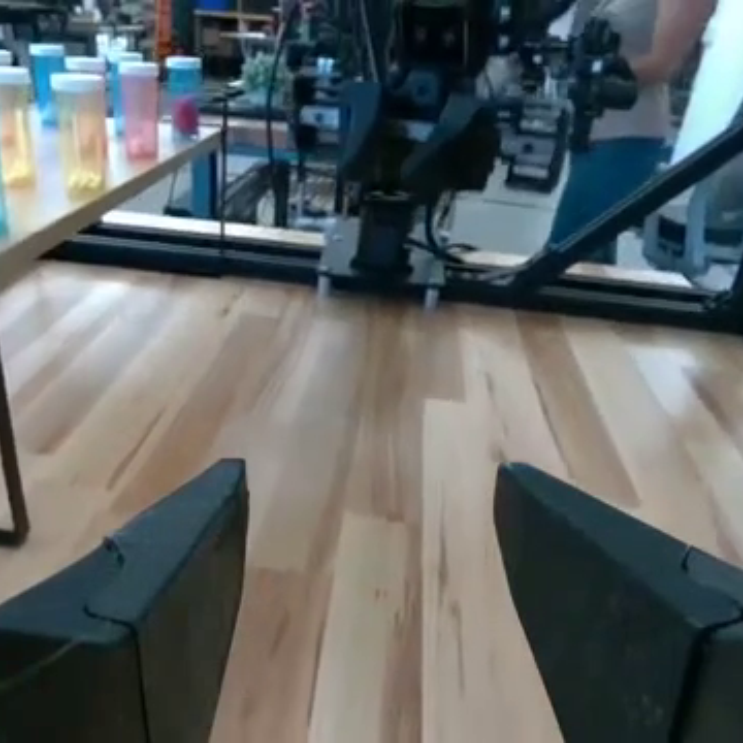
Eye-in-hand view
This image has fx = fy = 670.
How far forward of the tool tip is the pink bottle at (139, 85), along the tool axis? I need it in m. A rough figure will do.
0.39 m
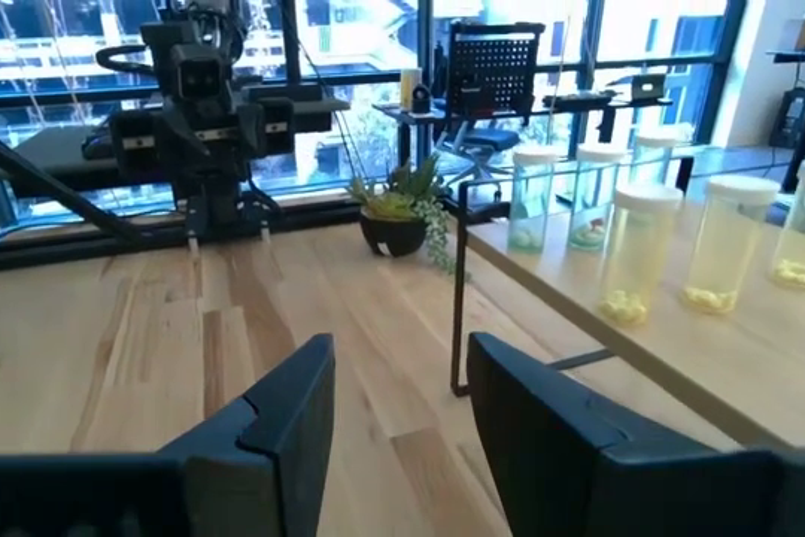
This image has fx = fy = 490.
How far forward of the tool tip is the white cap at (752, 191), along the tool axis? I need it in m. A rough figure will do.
0.11 m
